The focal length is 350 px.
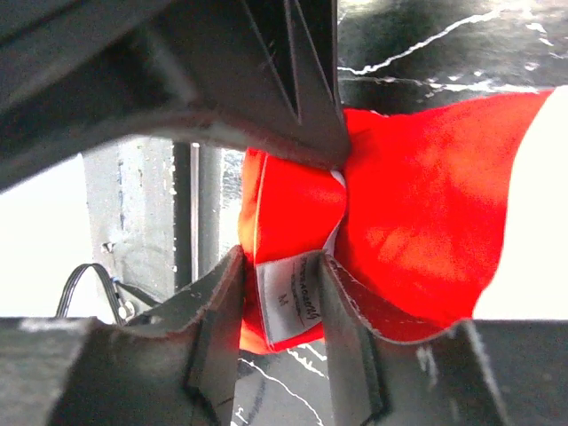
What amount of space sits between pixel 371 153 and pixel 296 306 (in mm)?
67

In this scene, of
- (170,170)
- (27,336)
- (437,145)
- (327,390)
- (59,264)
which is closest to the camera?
(27,336)

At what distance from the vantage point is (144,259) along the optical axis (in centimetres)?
26.7

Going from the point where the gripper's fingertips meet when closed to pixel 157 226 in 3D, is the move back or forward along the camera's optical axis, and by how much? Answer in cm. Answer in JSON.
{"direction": "forward", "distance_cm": 10.0}

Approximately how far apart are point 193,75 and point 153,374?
0.049 meters

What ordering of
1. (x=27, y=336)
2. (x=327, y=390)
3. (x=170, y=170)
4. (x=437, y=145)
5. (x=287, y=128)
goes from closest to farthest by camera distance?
(x=27, y=336) < (x=287, y=128) < (x=437, y=145) < (x=327, y=390) < (x=170, y=170)

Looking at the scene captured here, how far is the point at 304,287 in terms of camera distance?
13.9cm

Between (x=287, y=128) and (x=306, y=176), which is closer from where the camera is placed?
(x=287, y=128)

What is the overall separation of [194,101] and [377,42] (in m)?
0.103

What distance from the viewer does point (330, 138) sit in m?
0.121

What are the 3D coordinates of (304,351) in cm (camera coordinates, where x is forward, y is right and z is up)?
(19.2, 1.0, -7.5)

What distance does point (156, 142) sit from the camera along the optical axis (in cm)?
23.0

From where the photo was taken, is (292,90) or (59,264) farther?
(59,264)

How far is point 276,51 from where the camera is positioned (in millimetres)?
91

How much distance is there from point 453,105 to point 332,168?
0.047 metres

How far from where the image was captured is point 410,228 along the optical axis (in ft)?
0.406

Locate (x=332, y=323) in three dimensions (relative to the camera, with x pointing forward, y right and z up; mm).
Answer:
(111, 14, -34)

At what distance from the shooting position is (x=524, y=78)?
0.111 m

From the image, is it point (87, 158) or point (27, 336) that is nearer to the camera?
point (27, 336)

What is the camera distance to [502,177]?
0.105 metres

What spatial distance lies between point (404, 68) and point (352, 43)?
0.025 meters

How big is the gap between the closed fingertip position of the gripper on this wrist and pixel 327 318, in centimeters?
3.3

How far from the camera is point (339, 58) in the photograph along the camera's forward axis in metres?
0.147

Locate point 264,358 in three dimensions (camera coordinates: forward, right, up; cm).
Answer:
(21.3, -1.4, -8.7)

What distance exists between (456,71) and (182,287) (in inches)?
8.60

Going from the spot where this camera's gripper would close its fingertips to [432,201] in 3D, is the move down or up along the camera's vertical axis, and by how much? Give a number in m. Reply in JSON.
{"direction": "up", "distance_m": 0.025}

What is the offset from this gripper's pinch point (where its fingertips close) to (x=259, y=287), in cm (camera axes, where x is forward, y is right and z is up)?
(-2.3, -0.8, -0.6)
